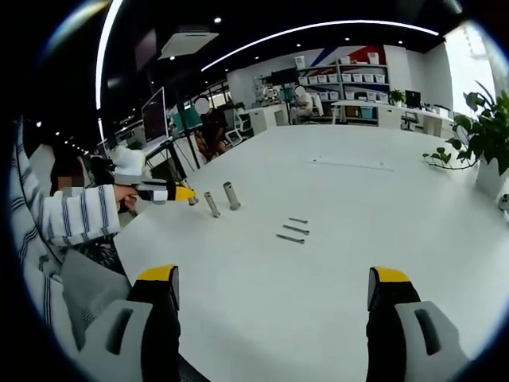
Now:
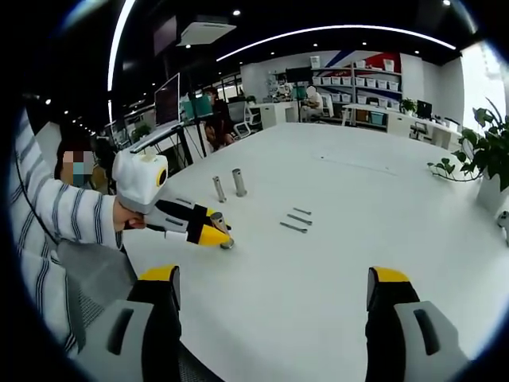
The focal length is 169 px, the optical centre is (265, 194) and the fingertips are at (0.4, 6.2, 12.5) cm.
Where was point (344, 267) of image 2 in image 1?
[345, 274]
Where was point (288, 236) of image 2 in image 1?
[285, 248]
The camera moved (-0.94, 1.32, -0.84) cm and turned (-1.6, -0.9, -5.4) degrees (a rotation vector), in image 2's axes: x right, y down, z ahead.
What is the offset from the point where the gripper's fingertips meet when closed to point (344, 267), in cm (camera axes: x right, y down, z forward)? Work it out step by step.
Match in image 1: (345, 274)
Lens distortion: too large to triangulate
Estimated depth ≈ 20.7 cm
Right of the camera ≈ 11.3 cm
Down from the camera ≈ 10.3 cm
Offset = (right, down, depth) - fingertips = (11.3, 10.3, 20.7) - (0.4, 6.2, 12.5) = (10.9, 4.1, 8.2) cm
Would closing now pinch that exact spot? no
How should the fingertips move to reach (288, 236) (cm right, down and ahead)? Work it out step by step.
Match in image 1: (285, 248)
Lens distortion: small
Without the rotation = (285, 248) rotated by (1.6, 0.9, 5.4) degrees = (283, 245)
Shift in y = 245 - 236 = 9 px, too small to triangulate
Estimated depth ≈ 27.6 cm
Right of the camera = (x - centre x) * depth / focal length = (288 - 265) * 27.6 / 169 = 3.8 cm
Down from the camera = (y - centre y) * depth / focal length = (236 - 194) * 27.6 / 169 = 6.9 cm
Offset = (right, down, depth) - fingertips = (3.8, 6.9, 27.6) - (0.4, 6.2, 12.5) = (3.4, 0.7, 15.1) cm
Would closing now pinch that exact spot? no
